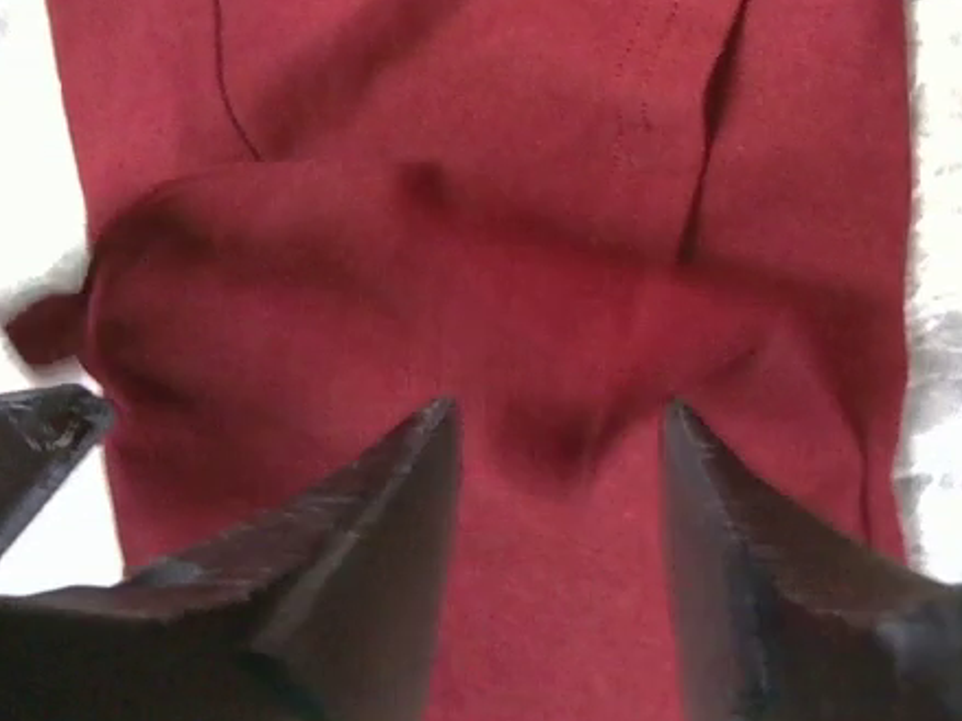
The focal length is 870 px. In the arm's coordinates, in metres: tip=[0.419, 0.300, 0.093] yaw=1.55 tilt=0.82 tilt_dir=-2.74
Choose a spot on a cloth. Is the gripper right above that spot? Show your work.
Cloth: at (494, 99)
Where the gripper would land: (680, 356)
Error right in the picture: about -0.049 m
Error up in the picture: about 0.063 m
Picture right, in the arm's axes = (cos(yaw), sin(yaw)) = (cos(1.55), sin(1.55)) = (0.021, 1.000)
Picture up, in the arm's axes = (-sin(yaw), cos(yaw)) = (-1.000, 0.021)
Move = error right * picture right + error up * picture up = -0.049 * (0.021, 1.000) + 0.063 * (-1.000, 0.021) = (-0.064, -0.048) m
New position = tip + move = (0.419, 0.300) + (-0.064, -0.048) = (0.355, 0.252) m
Distance to move = sqrt((-0.064)^2 + (-0.048)^2) = 0.080 m
Lined up (within 0.02 m)? 0.080 >= 0.02, so no
